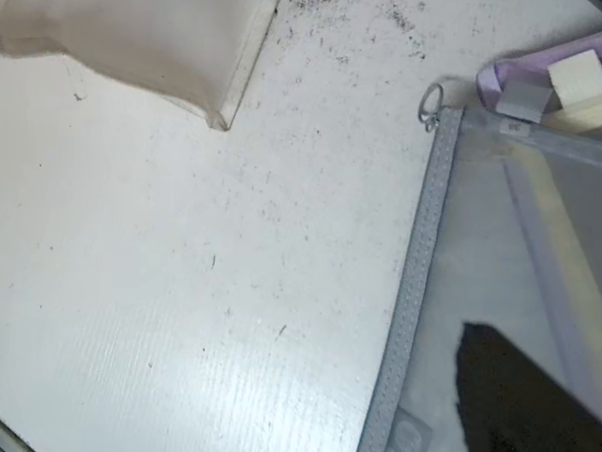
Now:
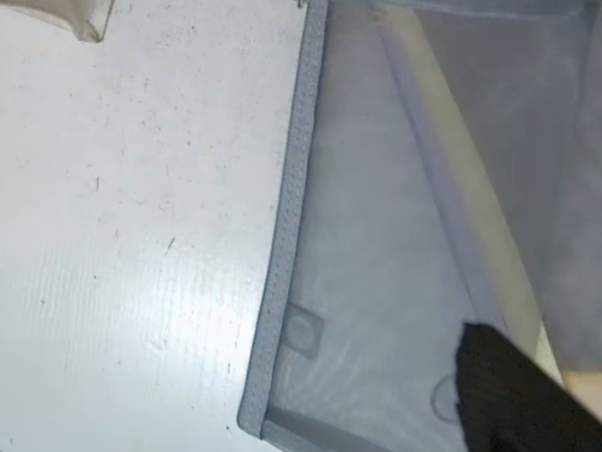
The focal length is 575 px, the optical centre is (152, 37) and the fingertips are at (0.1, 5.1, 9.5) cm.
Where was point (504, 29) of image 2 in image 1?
out of view
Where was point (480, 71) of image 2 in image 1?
out of view
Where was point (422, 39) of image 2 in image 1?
[548, 179]
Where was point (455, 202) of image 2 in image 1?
[573, 333]
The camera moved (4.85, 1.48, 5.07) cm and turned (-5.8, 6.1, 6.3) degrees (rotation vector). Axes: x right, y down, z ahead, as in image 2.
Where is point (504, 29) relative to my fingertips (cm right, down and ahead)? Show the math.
Match in image 1: out of view, so can't triangulate
Depth: about 24.8 cm
Right of the camera = (x - centre x) * depth / focal length = (504 - 152) * 24.8 / 575 = 15.2 cm
Down from the camera = (y - centre y) * depth / focal length = (29 - 37) * 24.8 / 575 = -0.3 cm
Offset = (right, down, depth) - fingertips = (15.2, -0.3, 24.8) - (0.1, 5.1, 9.5) = (15.1, -5.4, 15.3) cm
Is that point where the fingertips would close? no
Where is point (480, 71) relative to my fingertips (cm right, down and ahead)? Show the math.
Match in image 1: out of view, so can't triangulate
Depth: about 25.9 cm
Right of the camera: about 14.7 cm
Down from the camera: about 1.4 cm
Offset = (right, down, depth) - fingertips = (14.7, 1.4, 25.9) - (0.1, 5.1, 9.5) = (14.6, -3.7, 16.4) cm
Is that point where the fingertips would close? no
